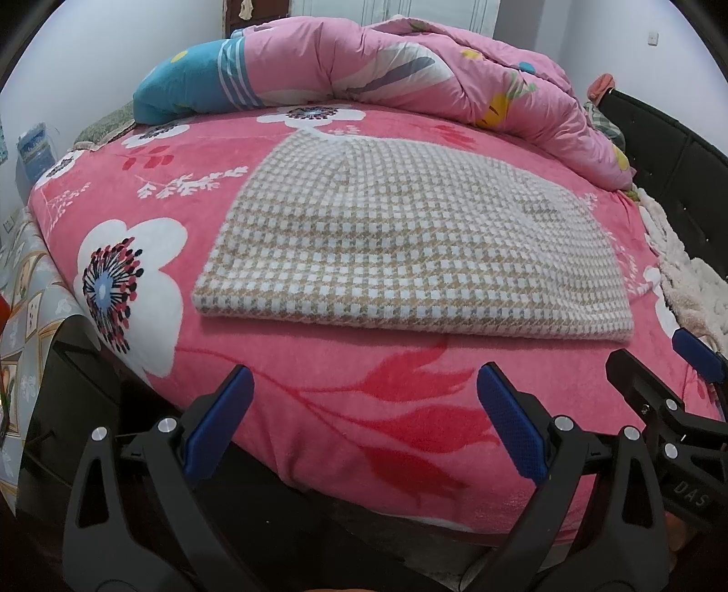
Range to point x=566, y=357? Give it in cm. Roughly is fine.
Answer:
Approx. 20 cm
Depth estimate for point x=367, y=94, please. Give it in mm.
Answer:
Approx. 622 mm
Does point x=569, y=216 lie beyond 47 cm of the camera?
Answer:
No
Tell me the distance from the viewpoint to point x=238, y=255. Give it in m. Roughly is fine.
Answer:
Approx. 0.22 m
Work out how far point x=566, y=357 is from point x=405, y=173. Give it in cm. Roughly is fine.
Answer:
Approx. 24 cm
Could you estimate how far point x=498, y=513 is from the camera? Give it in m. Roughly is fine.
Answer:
Approx. 0.13 m
